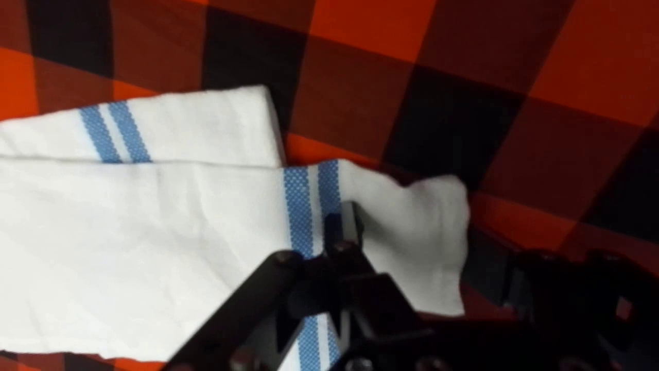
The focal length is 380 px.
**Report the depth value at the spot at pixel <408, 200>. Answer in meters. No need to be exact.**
About 0.15 m.

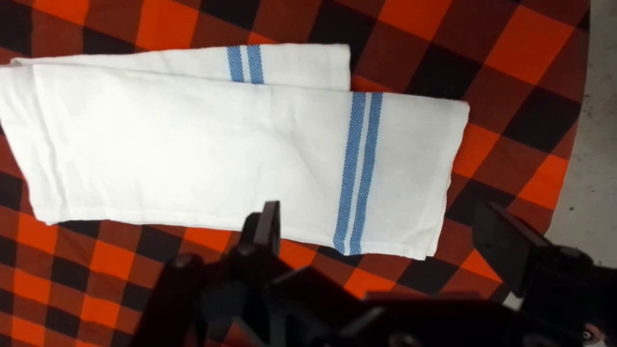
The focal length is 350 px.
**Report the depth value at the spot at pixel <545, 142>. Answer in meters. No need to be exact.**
About 0.27 m.

